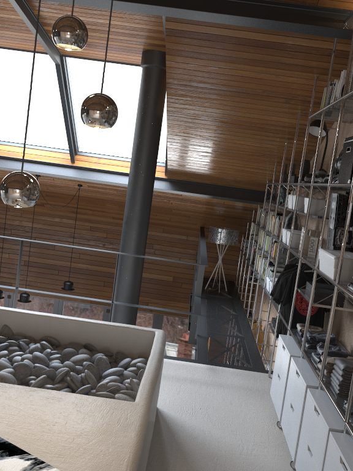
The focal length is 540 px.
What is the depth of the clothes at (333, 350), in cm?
355.9
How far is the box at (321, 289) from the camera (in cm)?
409.3
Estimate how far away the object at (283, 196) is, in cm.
604.5
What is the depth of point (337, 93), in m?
4.23
